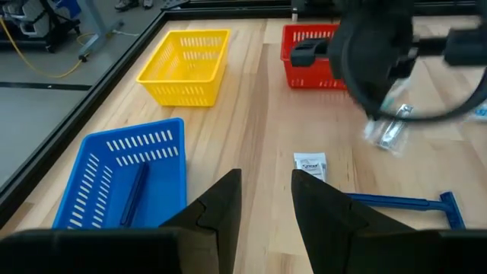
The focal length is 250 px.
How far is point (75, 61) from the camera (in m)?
2.250
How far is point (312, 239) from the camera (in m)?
0.082
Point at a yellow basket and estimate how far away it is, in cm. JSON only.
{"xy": [190, 34], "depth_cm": 43.2}
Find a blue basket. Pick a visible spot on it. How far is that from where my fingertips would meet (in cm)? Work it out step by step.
Where the fingertips would meet: at (268, 182), depth ≈ 11.0 cm
Blue basket: at (114, 141), depth ≈ 28.0 cm
Forward = object depth - fingertip depth = 28.0 - 11.0 = 17.0 cm
Right of the fingertips ≈ -16.0 cm
Down from the fingertips ≈ -1.7 cm
Total distance = sqrt(forward^2 + right^2 + down^2) = sqrt(17.0^2 + (-16.0)^2 + (-1.7)^2) = 23.4 cm
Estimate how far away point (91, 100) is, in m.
0.384
